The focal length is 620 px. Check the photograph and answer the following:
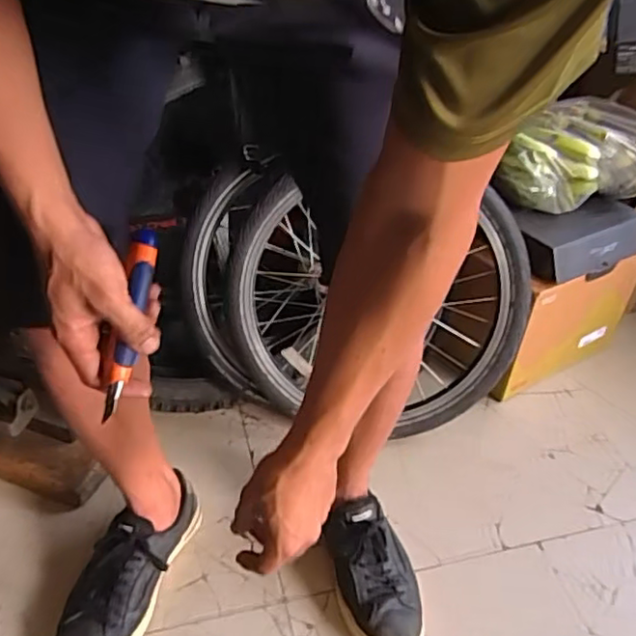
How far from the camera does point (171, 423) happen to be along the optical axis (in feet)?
3.474

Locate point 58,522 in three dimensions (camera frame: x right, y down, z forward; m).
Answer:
(-0.380, 0.299, 0.910)

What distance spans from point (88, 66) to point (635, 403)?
143.7 centimetres

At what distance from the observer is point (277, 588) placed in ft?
2.787

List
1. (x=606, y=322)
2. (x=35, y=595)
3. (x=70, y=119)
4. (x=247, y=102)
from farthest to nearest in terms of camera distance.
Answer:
(x=606, y=322)
(x=247, y=102)
(x=35, y=595)
(x=70, y=119)

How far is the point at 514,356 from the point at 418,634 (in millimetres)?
465

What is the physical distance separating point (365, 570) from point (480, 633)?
0.176 metres

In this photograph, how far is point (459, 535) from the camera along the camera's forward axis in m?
0.932

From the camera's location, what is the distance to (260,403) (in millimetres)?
1078

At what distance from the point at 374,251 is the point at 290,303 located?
2.133 ft

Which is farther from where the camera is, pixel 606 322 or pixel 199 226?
pixel 606 322

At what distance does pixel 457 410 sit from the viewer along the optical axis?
1051 millimetres

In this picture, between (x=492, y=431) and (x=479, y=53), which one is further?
(x=492, y=431)

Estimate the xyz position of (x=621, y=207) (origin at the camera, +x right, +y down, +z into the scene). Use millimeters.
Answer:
(518, -190, 1082)

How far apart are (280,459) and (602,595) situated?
596 mm

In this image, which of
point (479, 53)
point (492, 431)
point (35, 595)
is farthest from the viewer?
point (492, 431)

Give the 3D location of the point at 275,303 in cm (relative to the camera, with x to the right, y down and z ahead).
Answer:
(-7.2, -2.5, 105.7)

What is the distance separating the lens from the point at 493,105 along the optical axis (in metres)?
0.312

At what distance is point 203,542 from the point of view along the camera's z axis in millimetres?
902

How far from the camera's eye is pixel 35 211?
446mm

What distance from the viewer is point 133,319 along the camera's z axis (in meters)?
0.472

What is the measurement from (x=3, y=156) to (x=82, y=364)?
164mm

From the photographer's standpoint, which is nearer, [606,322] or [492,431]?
[492,431]
